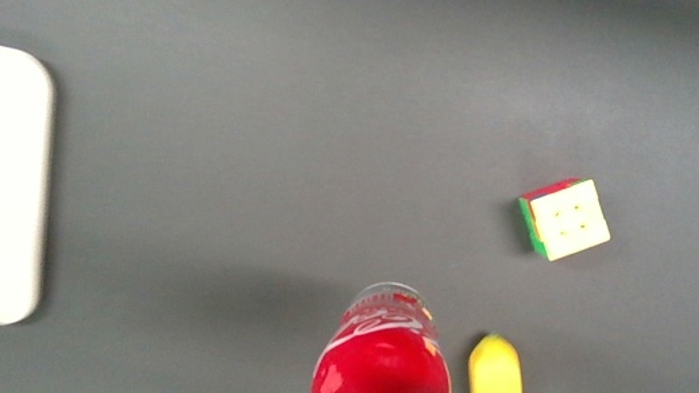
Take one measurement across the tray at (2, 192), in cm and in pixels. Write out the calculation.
Actual size ≈ 26.5 cm
Edges: (9, 47), (9, 324)
Size in the image = 324 - 47 = 277 px
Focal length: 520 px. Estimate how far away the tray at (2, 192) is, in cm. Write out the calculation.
Distance = focal length · actual size / size in the image = 520 · 26.5 / 277 = 49.7 cm
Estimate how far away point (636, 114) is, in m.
0.47
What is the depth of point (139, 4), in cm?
46.7
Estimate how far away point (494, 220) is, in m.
0.49
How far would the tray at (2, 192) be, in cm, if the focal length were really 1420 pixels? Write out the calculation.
Distance = focal length · actual size / size in the image = 1420 · 26.5 / 277 = 135.8 cm
